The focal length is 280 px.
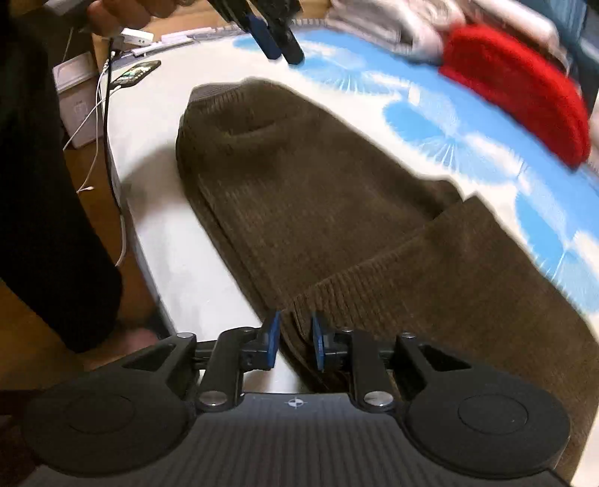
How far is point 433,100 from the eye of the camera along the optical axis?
54.9cm

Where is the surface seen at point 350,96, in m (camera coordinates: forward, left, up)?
(0.487, -0.106, 0.308)

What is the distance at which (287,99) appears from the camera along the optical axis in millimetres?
348

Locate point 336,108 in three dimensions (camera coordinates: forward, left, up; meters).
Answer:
(0.448, -0.072, 0.255)

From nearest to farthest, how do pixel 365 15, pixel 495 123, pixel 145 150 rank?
pixel 145 150
pixel 495 123
pixel 365 15

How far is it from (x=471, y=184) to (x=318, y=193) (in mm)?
266

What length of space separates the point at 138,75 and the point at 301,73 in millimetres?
411

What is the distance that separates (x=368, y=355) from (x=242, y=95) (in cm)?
37.2

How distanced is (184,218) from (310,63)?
1.828 feet

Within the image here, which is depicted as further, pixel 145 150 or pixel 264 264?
pixel 145 150

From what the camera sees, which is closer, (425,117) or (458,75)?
(425,117)

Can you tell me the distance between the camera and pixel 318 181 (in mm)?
297

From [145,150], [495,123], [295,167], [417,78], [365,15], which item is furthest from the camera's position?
[365,15]

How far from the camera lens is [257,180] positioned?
0.293 meters

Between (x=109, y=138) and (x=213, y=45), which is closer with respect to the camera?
(x=109, y=138)

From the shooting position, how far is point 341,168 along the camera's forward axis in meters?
0.312

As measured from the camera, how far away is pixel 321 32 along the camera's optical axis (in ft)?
2.798

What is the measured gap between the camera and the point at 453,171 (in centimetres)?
37.9

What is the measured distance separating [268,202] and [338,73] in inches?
18.99

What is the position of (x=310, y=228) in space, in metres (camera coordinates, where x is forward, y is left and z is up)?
(0.261, -0.013, 0.022)

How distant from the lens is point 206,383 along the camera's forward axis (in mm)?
63

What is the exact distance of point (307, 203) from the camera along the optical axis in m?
0.279

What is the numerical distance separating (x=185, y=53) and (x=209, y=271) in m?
0.758
